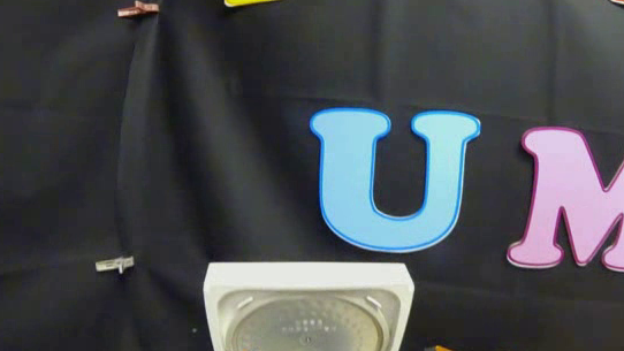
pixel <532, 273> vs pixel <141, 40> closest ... pixel <532, 273>
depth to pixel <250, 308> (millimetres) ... 387
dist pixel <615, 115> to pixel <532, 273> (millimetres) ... 379
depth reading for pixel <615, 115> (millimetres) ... 502
